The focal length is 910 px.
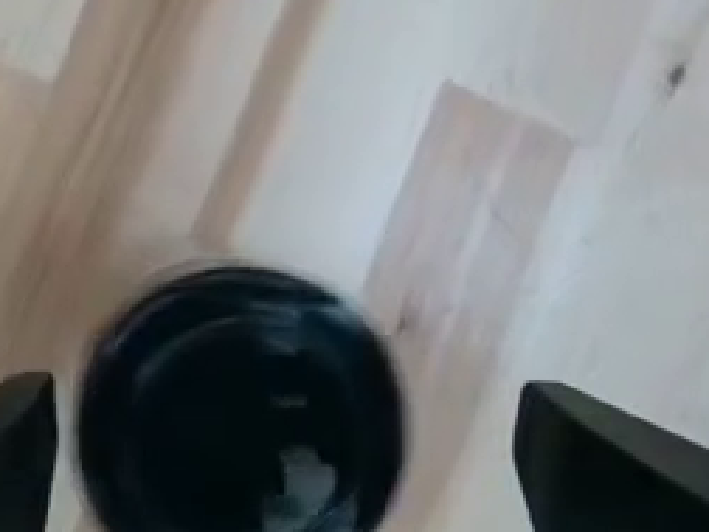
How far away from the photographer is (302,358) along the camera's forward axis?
11.7 centimetres

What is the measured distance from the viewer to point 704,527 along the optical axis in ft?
0.252

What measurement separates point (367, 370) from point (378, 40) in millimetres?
125

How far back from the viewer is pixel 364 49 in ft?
0.737

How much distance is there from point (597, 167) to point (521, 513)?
0.294 feet

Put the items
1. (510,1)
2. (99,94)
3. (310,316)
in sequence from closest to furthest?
(310,316), (99,94), (510,1)

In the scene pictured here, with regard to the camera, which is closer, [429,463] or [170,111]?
[170,111]

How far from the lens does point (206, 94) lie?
0.215m

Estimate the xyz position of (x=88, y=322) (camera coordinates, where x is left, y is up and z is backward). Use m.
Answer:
(0.063, -0.013, -0.211)

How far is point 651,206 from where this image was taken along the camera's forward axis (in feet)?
0.810

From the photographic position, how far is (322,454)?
0.117m

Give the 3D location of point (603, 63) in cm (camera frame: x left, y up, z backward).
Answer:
(-6.1, 5.1, -24.1)

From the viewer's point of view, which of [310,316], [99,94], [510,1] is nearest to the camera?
[310,316]

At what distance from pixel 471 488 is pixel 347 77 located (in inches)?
4.22

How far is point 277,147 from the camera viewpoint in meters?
0.220

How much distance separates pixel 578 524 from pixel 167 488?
0.049 meters

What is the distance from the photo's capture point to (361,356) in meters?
0.120

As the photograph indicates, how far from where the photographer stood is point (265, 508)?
115 millimetres

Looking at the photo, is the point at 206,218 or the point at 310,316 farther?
the point at 206,218

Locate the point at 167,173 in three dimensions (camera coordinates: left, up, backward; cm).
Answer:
(4.5, 2.2, -21.4)

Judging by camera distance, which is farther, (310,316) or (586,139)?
(586,139)

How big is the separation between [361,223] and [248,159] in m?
0.032

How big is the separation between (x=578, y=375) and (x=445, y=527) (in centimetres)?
5.1
